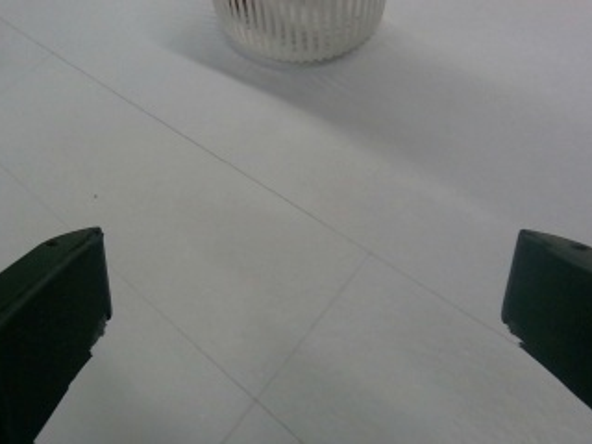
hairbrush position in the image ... Not found
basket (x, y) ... column 298, row 28
